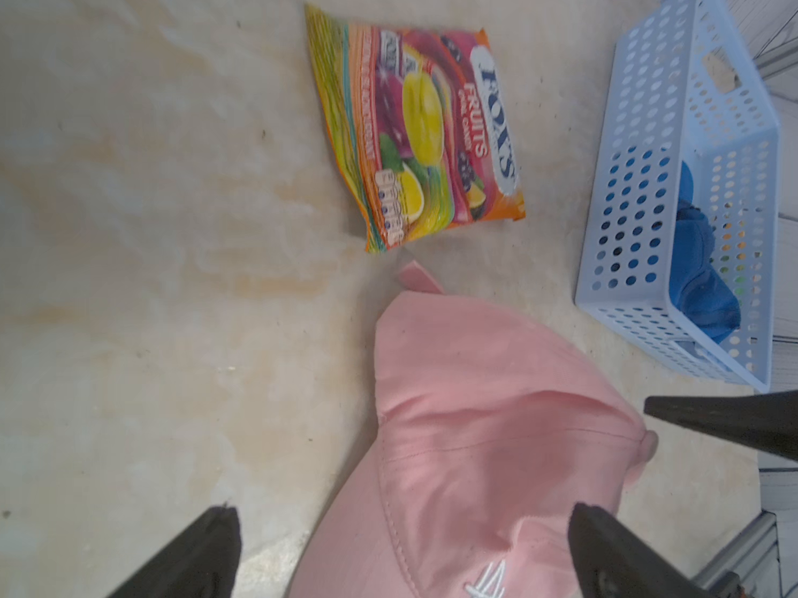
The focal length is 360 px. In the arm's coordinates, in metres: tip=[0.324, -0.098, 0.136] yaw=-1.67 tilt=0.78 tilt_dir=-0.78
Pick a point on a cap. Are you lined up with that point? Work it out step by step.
Cap: at (479, 446)
Going straight down, the gripper lands at: (278, 434)
Offset right in the picture ≈ 0.088 m
Offset up in the picture ≈ -0.005 m
Picture right, in the arm's axes = (cos(yaw), sin(yaw)) = (cos(-1.67), sin(-1.67)) = (-0.099, -0.995)
Picture up, in the arm's axes = (-sin(yaw), cos(yaw)) = (0.995, -0.099)
Move = offset right × picture right + offset up × picture up = 0.088 × (-0.099, -0.995) + (-0.005) × (0.995, -0.099) = (-0.014, -0.087) m
New position = tip + move = (0.324, -0.098) + (-0.014, -0.087) = (0.310, -0.185) m
Distance to move = √((-0.014)² + (-0.087)²) = 0.088 m
Lined up (within 0.02 m)? 0.088 ≥ 0.02, so no
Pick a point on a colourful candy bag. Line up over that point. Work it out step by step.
Colourful candy bag: at (425, 135)
Going straight down, the gripper lands at: (278, 434)
Offset right in the picture ≈ 0.075 m
Offset up in the picture ≈ 0.165 m
Picture right, in the arm's axes = (cos(yaw), sin(yaw)) = (cos(-1.67), sin(-1.67)) = (-0.099, -0.995)
Picture up, in the arm's axes = (-sin(yaw), cos(yaw)) = (0.995, -0.099)
Move = offset right × picture right + offset up × picture up = 0.075 × (-0.099, -0.995) + 0.165 × (0.995, -0.099) = (0.157, -0.091) m
New position = tip + move = (0.324, -0.098) + (0.157, -0.091) = (0.481, -0.189) m
Distance to move = √(0.157² + (-0.091)²) = 0.181 m
Lined up to begin with (within 0.02 m)? 0.181 ≥ 0.02, so no
